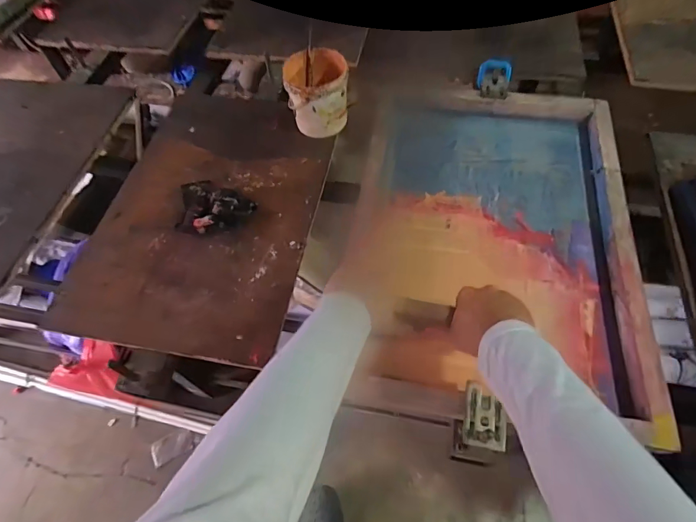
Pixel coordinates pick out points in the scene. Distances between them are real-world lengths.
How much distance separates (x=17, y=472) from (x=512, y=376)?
1.718 m

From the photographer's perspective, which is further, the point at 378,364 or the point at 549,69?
the point at 549,69

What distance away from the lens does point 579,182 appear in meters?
0.776

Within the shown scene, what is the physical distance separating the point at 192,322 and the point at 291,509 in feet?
1.476

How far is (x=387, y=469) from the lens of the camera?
4.224 ft

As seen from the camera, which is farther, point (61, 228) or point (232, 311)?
point (61, 228)

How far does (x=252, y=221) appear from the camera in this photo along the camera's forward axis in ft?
2.489

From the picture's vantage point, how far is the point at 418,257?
0.636m

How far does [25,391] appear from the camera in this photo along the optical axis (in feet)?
5.048

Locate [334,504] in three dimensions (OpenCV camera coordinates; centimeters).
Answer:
(-4.4, 77.5, 131.0)

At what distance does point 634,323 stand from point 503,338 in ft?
0.921

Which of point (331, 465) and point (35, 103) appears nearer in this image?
point (35, 103)

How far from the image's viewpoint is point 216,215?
29.76 inches

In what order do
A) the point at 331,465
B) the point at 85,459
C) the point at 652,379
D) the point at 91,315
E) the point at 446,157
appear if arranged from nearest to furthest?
1. the point at 652,379
2. the point at 91,315
3. the point at 446,157
4. the point at 331,465
5. the point at 85,459

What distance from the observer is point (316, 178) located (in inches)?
32.60

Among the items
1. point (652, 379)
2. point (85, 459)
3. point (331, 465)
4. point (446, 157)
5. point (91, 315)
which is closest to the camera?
point (652, 379)

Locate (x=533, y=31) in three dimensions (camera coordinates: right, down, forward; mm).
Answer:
(450, -558, 1001)

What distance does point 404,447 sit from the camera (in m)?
1.312

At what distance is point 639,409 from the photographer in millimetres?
542

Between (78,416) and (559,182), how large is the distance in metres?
1.658

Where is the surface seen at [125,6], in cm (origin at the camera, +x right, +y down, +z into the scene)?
(-65.5, -74.7, 121.0)

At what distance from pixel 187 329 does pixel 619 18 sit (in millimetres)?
1285

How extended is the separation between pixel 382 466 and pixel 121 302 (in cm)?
96.9
